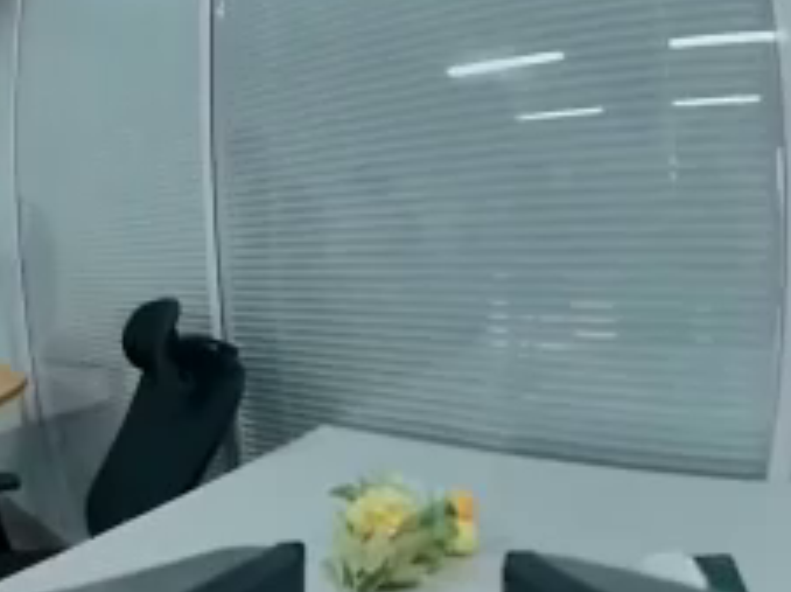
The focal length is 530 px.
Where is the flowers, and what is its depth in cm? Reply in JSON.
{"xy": [397, 534], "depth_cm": 51.8}
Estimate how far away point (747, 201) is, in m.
0.66
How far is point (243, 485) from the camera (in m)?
0.77
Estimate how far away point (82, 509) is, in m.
1.68
